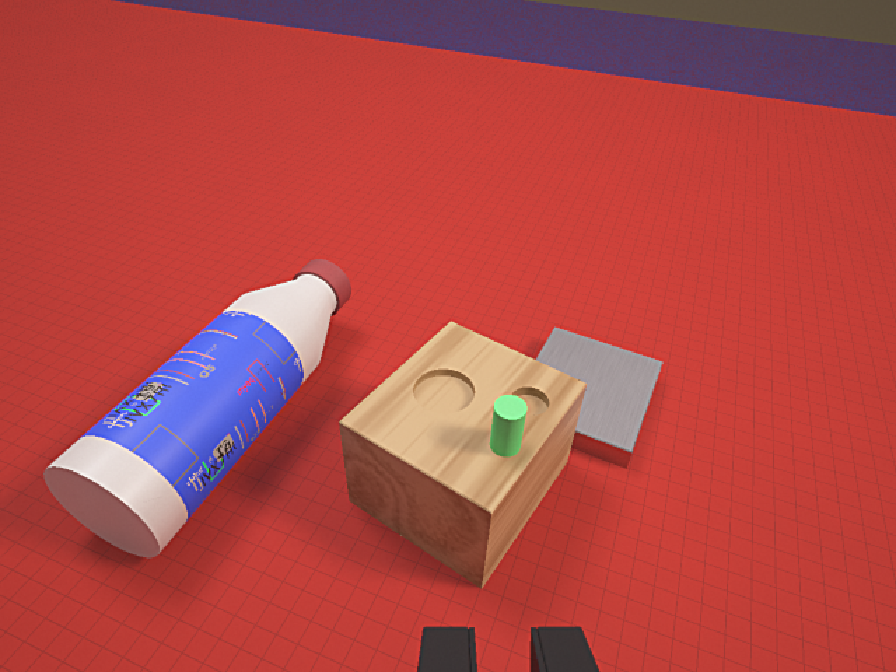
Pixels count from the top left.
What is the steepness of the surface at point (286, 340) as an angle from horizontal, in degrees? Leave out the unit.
51
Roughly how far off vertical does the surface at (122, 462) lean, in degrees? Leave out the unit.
68
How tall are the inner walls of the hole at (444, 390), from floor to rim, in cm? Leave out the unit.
0.4
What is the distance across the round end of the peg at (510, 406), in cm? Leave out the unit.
1.1
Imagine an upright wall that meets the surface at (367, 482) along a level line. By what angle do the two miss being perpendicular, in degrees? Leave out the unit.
90
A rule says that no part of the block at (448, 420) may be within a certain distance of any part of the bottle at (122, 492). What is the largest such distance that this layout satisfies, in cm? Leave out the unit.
4.5
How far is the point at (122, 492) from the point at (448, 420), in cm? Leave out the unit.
11.6
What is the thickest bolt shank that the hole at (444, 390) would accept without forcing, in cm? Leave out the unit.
2.5
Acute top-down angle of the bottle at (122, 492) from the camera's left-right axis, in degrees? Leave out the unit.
68
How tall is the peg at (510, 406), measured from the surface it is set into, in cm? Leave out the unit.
2.0
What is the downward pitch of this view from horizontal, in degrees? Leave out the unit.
41
